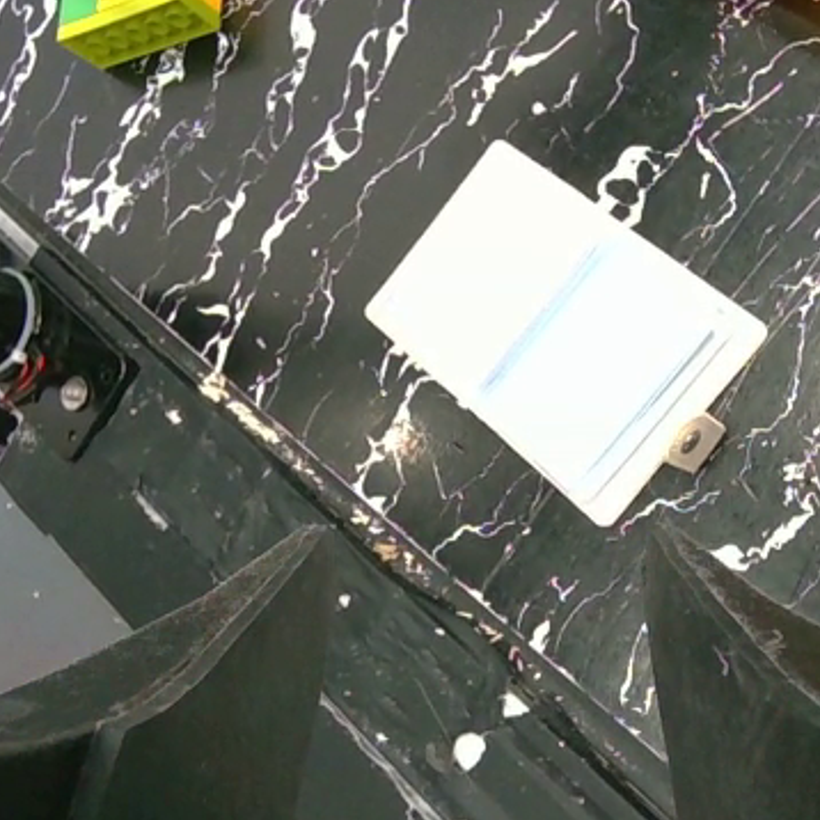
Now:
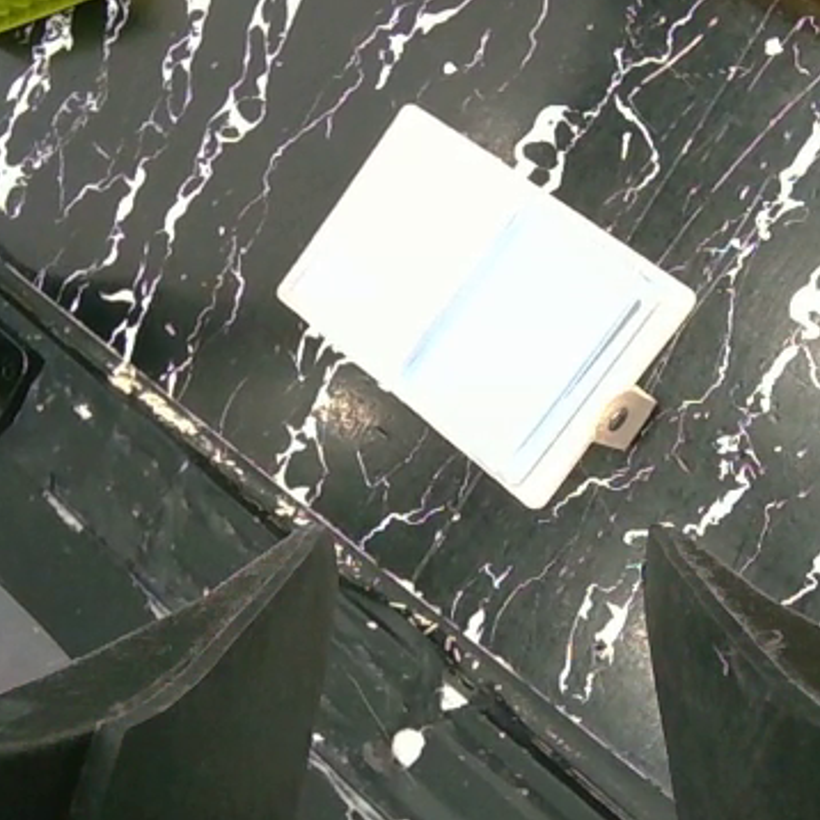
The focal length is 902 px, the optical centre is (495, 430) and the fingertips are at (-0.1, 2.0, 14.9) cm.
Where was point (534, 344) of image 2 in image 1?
[610, 369]
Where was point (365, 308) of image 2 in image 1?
[448, 328]
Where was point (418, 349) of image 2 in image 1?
[499, 368]
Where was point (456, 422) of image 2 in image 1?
[531, 440]
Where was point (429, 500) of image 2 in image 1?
[501, 514]
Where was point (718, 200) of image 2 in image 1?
[792, 239]
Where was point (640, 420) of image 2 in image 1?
[709, 445]
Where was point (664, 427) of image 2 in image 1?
[732, 453]
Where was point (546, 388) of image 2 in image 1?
[619, 411]
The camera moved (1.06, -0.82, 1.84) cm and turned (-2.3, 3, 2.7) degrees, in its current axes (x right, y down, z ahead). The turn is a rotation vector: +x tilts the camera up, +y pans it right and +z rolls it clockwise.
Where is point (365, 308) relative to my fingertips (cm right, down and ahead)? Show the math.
Same point in image 1: (448, 328)
Lens distortion: small
Corrected for the turn = (448, 328) rotated by (2.3, -3, -2.7) degrees = (394, 294)
Shift in x = 394 - 365 = 29 px
Pixels from centre = 394 - 495 = -101 px
Depth = (focal length * move right - pixels from centre * move ahead) / shift = (902 * 1.06 - (-101) * 1.84) / 29 = (956.12 - (-185.84)) / 29 = 1141.96 / 29 = 39.4 cm
Right of the camera = (x - centre x) * depth / focal length = (365 - 495) * 39.4 / 902 = -5.7 cm
Down from the camera = (y - centre y) * depth / focal length = (308 - 430) * 39.4 / 902 = -5.3 cm
From the fingertips = (right, down, depth) - fingertips = (-5.7, -5.3, 39.4) - (-0.1, 2.0, 14.9) = (-5.6, -7.3, 24.5) cm
If I closed now, would that point be between the fingertips? no
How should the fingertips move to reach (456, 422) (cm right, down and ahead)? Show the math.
Same point in image 1: (531, 440)
Lens distortion: small
Corrected for the turn = (531, 440) rotated by (2.3, -3, -2.7) degrees = (483, 403)
Shift in x = 483 - 456 = 27 px
Pixels from centre = 483 - 495 = -12 px
Depth = (focal length * move right - pixels from centre * move ahead) / shift = (902 * 1.06 - (-12) * 1.84) / 27 = (956.12 - (-22.08)) / 27 = 978.2 / 27 = 36.2 cm
Right of the camera = (x - centre x) * depth / focal length = (456 - 495) * 36.2 / 902 = -1.6 cm
Down from the camera = (y - centre y) * depth / focal length = (422 - 430) * 36.2 / 902 = -0.3 cm
From the fingertips = (right, down, depth) - fingertips = (-1.6, -0.3, 36.2) - (-0.1, 2.0, 14.9) = (-1.5, -2.3, 21.3) cm
If I closed now, would that point be between the fingertips? no
